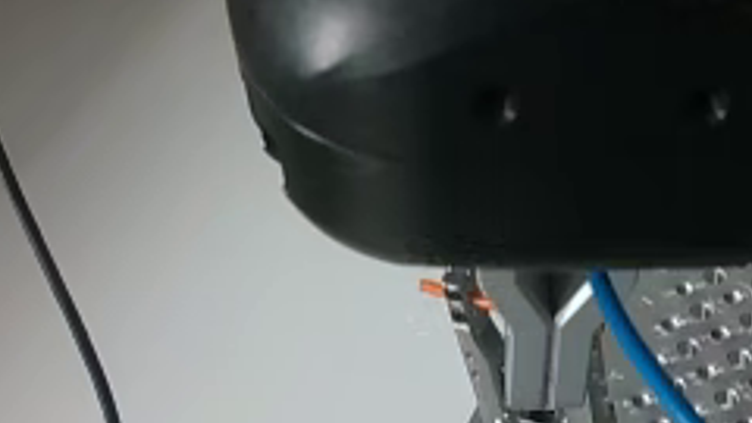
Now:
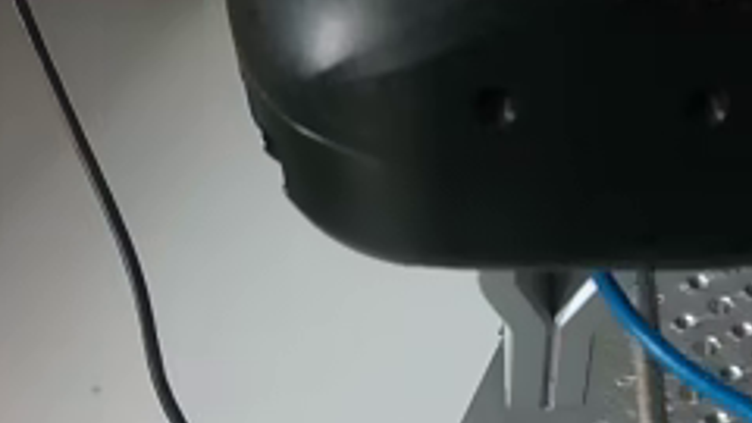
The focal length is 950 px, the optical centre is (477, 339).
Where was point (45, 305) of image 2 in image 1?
[35, 290]
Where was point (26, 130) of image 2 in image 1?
[17, 106]
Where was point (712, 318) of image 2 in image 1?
out of view
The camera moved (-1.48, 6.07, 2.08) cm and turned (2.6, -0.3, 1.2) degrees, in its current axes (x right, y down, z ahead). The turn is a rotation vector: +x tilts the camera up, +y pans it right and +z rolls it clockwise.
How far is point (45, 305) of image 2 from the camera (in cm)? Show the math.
Match in image 1: (35, 290)
Lens distortion: small
Without the rotation = (35, 290) rotated by (-2.6, 0.3, -1.2) degrees = (41, 342)
Disparity in y = 342 - 305 = 37 px
Pixels from centre = 342 - 339 = 3 px
Depth = (focal length * move down - pixels from centre * move ahead) / disparity = (950 * 6.07 - 3 * 2.08) / 37 = (5766.5 - 6.24) / 37 = 5760.26 / 37 = 155.7 cm
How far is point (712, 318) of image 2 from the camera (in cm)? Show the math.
Match in image 1: out of view, so can't triangulate
Estimated depth ~ 33.3 cm
